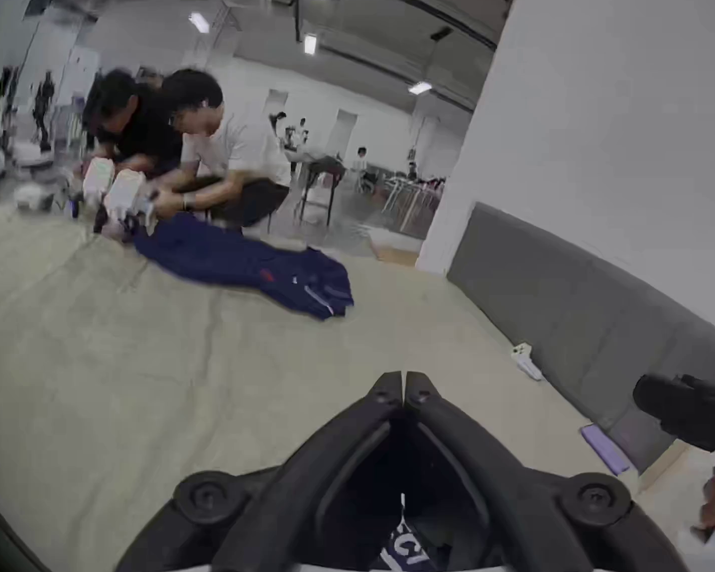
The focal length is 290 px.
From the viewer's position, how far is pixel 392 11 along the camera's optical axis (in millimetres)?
5215

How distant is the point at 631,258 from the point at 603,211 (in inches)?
7.20

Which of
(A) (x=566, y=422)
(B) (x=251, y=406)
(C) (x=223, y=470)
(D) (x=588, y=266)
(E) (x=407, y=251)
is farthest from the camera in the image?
(E) (x=407, y=251)

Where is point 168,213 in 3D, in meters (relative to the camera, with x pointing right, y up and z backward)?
(-0.682, 0.235, -0.864)

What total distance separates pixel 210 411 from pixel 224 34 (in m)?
9.651

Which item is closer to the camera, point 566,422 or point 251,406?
point 251,406

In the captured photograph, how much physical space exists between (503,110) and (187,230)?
1.481 m

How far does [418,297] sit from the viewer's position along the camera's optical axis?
0.976 meters

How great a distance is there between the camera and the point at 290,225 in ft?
9.902

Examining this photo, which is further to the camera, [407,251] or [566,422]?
[407,251]

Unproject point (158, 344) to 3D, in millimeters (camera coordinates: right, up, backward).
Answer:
(-347, -106, -419)

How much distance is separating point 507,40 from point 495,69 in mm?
228

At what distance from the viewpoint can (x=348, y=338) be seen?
63.4cm

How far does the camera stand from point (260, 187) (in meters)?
1.169

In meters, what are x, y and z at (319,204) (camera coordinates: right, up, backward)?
(-0.441, 0.889, -3.074)

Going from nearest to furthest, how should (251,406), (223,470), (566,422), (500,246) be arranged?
(223,470) < (251,406) < (566,422) < (500,246)

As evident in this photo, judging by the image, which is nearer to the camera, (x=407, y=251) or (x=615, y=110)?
(x=615, y=110)

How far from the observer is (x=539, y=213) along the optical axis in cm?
86.6

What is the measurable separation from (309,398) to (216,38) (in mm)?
9687

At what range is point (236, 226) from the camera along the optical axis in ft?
3.423

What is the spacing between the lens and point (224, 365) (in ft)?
1.462

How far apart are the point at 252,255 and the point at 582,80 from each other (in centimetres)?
134.1

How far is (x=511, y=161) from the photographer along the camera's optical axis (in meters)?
1.042
